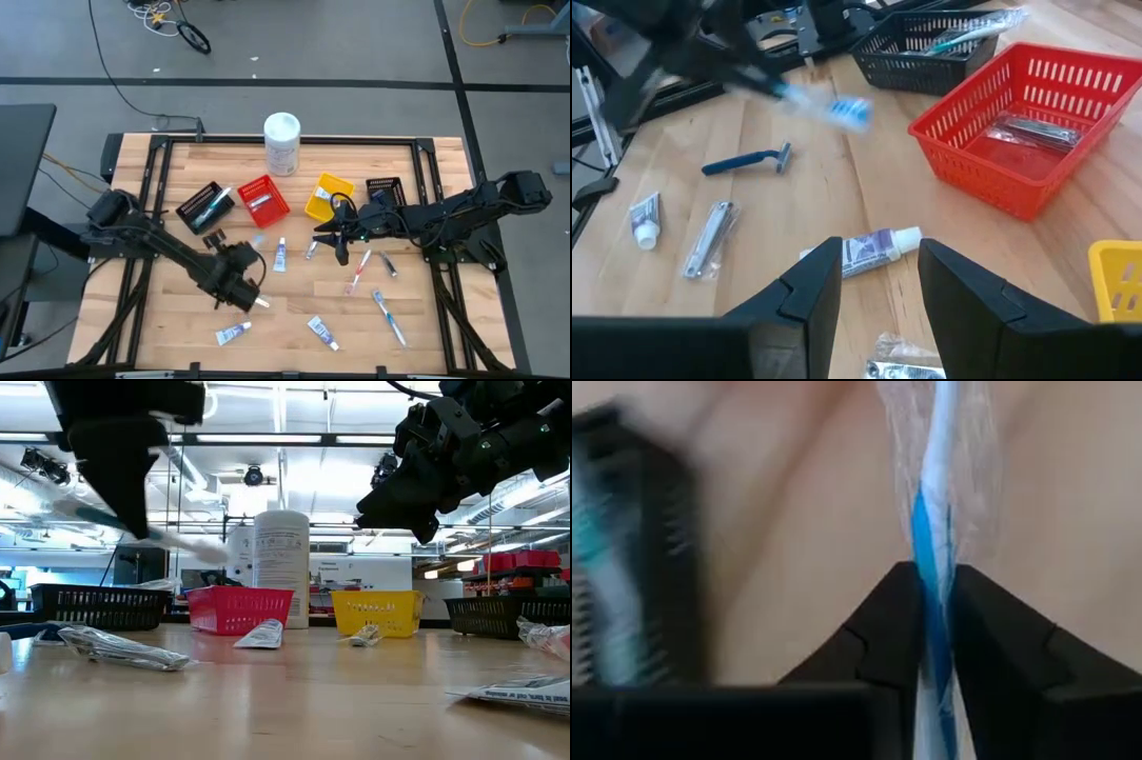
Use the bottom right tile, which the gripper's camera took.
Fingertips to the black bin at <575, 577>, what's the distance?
Roughly 8 inches.
